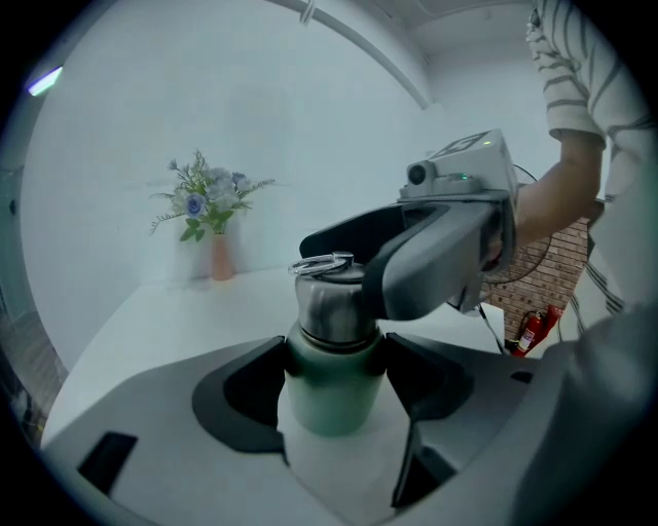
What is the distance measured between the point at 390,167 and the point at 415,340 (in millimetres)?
944

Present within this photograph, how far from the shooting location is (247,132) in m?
0.355

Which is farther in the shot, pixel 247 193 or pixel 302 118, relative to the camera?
pixel 302 118

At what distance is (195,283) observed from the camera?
13.48 inches

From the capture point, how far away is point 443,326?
253 millimetres

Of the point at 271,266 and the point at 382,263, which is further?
the point at 271,266

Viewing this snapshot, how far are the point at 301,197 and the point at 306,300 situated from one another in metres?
0.508

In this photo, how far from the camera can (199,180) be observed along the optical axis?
254mm

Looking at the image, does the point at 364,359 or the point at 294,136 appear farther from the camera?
the point at 294,136

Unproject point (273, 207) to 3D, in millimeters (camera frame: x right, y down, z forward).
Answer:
(-183, -175, 468)

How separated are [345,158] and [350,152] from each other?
44mm

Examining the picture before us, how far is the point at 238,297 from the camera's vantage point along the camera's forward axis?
1.021 ft

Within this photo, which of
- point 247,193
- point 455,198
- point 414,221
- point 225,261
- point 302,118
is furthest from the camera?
point 302,118

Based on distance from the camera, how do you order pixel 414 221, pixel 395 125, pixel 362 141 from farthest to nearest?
pixel 395 125 → pixel 362 141 → pixel 414 221

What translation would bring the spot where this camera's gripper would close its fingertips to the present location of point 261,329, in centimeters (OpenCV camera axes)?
(-12.0, 5.7, 11.8)

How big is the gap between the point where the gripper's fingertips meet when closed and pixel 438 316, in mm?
292

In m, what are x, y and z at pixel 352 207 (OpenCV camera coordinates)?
(0.094, -0.241, 0.660)

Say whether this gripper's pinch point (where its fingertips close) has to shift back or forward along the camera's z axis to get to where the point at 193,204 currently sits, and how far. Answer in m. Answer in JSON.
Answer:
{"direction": "forward", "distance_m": 0.094}

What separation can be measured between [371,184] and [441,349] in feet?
2.561

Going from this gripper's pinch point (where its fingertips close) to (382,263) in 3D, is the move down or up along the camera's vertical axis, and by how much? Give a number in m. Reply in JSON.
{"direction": "up", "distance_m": 0.053}

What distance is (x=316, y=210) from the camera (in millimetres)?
561

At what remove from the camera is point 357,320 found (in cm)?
8.1

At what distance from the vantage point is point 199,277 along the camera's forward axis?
0.371 meters

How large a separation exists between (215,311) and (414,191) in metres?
0.357

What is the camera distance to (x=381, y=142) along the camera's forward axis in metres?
0.698

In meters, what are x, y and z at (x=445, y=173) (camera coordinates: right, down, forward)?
(0.093, -0.072, 0.098)

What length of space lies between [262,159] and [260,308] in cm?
43.6
